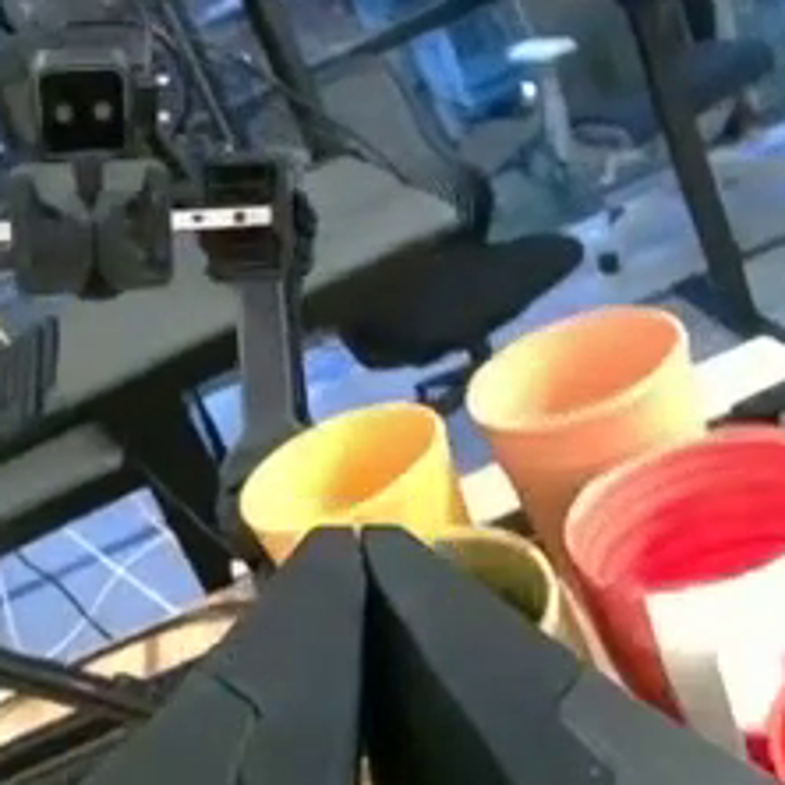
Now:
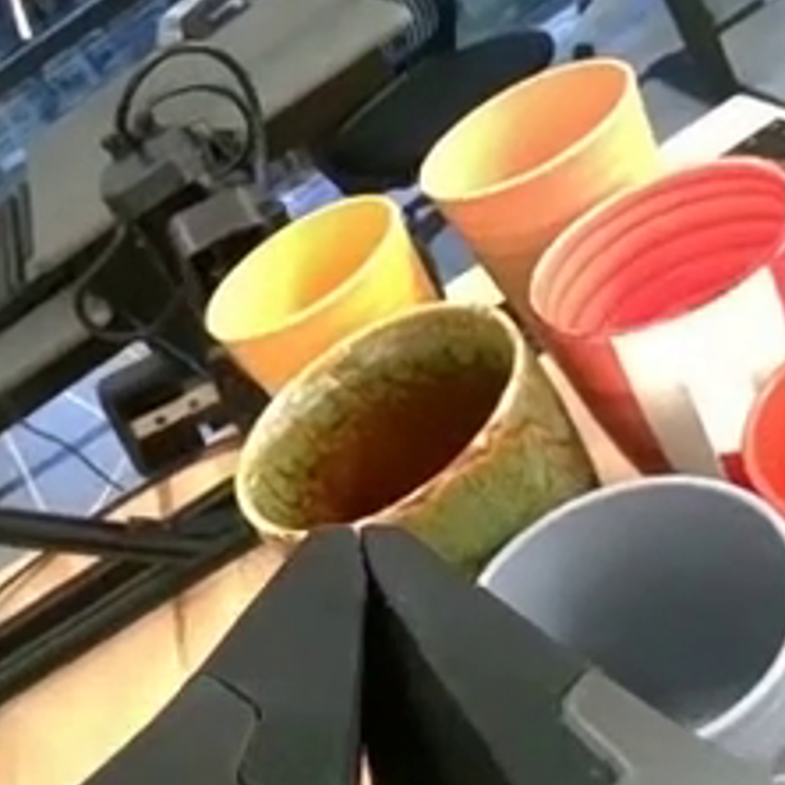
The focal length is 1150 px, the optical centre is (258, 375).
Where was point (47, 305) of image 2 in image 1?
[60, 441]
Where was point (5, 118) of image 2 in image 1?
hidden
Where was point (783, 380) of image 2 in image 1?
out of view
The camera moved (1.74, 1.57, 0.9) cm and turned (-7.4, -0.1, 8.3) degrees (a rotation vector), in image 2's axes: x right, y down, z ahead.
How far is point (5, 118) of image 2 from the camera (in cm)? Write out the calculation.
Match in image 1: hidden, so can't triangulate
Estimated depth ≈ 369.0 cm
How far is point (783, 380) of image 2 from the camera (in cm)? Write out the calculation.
Match in image 1: out of view, so can't triangulate
Estimated depth ≈ 29.4 cm
